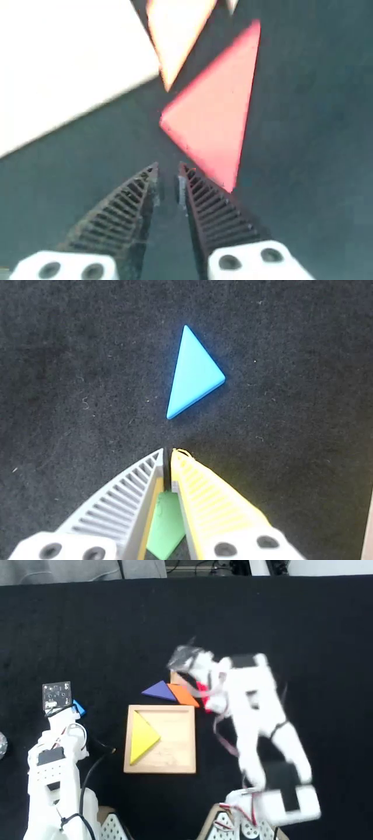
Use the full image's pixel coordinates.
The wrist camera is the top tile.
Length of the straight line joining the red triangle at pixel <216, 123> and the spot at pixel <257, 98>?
I'd say 2.9 cm.
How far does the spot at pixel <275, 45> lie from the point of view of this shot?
It's about 15.2 cm away.
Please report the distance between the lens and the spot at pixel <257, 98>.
Roughly 16.3 cm.
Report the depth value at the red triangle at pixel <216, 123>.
That's 16.4 cm.
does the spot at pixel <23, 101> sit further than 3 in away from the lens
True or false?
True.
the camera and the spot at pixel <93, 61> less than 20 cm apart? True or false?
True.
